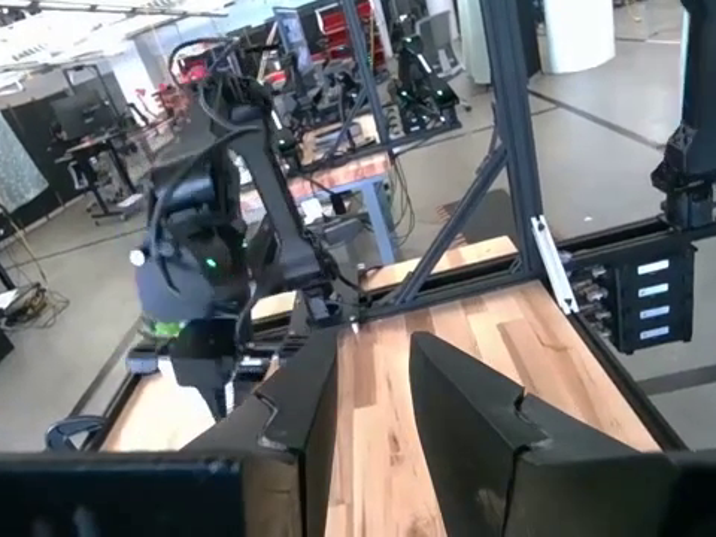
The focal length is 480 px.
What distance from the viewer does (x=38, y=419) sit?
8.253 feet

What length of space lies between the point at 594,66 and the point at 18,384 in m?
6.22

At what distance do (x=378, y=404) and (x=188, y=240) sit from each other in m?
0.35

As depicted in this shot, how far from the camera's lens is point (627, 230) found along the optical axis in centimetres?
82.2

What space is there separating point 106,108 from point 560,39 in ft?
16.78

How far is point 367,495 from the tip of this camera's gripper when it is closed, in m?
0.48

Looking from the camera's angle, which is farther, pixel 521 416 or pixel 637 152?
pixel 637 152

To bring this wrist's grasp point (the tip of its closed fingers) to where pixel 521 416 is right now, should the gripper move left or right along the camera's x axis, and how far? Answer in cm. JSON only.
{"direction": "right", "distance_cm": 1.8}

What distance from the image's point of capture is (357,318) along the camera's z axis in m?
0.83

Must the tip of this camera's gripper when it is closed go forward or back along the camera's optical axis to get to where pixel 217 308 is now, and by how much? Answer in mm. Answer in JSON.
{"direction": "forward", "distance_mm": 350}

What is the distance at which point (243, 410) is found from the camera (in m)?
0.07

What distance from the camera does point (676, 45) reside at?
5.29 meters

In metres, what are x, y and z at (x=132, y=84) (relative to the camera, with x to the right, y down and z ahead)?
(-2.542, -2.072, 5.310)

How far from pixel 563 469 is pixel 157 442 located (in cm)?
76.7

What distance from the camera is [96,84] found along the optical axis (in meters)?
5.27

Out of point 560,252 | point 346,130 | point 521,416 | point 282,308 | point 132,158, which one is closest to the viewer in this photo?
point 521,416

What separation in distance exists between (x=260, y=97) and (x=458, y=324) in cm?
44.8

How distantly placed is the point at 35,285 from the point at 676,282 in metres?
4.68

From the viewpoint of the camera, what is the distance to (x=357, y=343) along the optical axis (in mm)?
787

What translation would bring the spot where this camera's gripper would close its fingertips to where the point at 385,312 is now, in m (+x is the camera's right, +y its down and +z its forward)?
(0.041, 0.055, 0.720)

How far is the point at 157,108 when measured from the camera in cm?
546.9

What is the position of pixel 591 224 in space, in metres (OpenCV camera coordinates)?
(1.284, -0.243, 2.711)

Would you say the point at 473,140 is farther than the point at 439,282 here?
Yes

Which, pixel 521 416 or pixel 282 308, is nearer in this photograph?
pixel 521 416

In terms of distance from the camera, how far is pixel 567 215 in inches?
113.16

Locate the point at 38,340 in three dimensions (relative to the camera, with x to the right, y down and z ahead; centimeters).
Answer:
(-235.9, 53.3, 343.2)

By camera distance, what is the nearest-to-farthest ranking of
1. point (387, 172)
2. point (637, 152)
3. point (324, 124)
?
1. point (387, 172)
2. point (324, 124)
3. point (637, 152)
